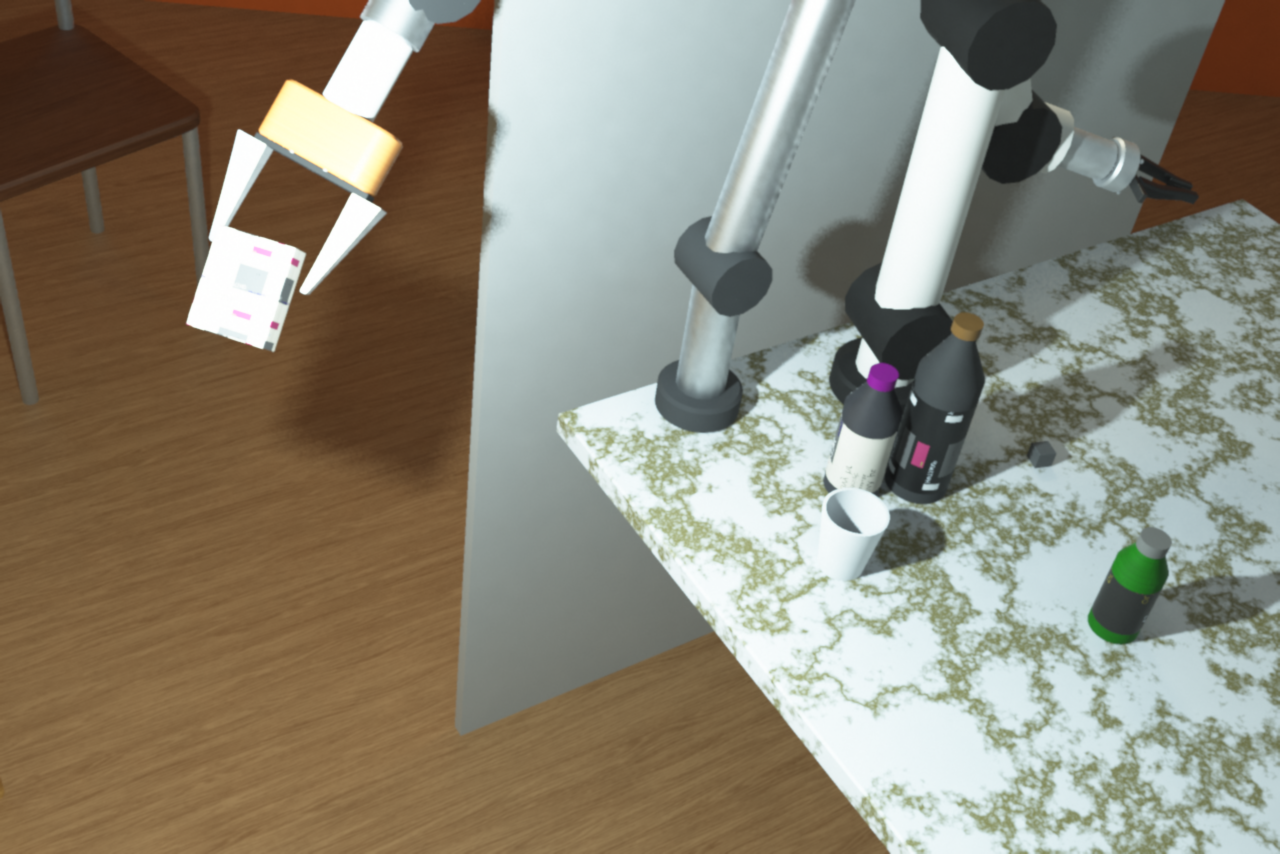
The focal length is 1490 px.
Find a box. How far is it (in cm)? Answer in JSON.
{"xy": [246, 288], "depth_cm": 125.8}
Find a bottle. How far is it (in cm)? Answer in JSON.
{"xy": [1131, 588], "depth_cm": 144.1}
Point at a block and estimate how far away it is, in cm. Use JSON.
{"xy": [1041, 454], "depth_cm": 166.2}
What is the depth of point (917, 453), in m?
1.57
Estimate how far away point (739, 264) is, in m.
1.51
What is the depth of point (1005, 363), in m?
1.81
